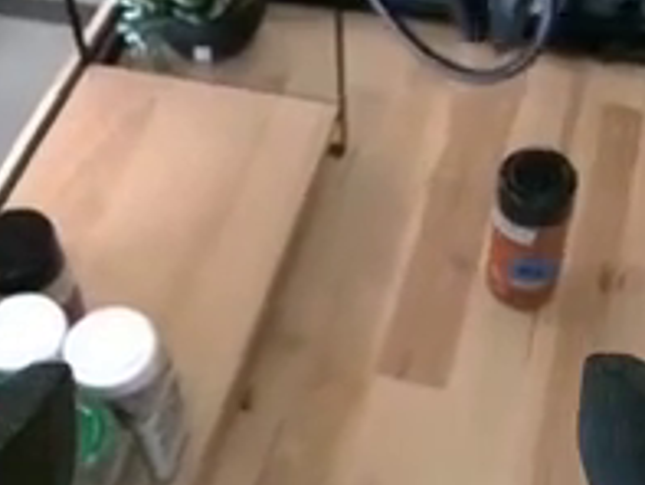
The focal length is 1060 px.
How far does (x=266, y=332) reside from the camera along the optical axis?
688mm

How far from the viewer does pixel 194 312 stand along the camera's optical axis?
0.646 meters

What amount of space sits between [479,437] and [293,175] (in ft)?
0.686

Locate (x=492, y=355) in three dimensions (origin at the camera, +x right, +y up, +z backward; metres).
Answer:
(0.103, -0.069, -0.670)

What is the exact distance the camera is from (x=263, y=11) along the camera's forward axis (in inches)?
33.03

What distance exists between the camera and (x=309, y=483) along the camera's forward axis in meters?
0.622

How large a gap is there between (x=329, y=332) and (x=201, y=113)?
0.187 m

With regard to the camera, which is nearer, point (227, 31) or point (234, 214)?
point (234, 214)

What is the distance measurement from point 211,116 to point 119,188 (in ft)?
0.289

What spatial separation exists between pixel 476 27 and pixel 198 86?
28.9cm

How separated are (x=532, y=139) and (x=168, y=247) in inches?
11.07

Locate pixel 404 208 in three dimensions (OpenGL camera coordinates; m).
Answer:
(0.054, 0.024, -0.747)

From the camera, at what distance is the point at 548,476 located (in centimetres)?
61.9

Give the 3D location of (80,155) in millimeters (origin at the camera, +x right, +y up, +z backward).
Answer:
(-171, 61, -731)

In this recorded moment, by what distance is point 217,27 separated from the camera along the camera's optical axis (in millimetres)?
810

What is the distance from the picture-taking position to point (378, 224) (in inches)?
29.12

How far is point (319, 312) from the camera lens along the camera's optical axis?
69.6 centimetres

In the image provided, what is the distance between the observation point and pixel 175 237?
0.681 metres

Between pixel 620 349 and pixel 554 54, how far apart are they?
270 millimetres
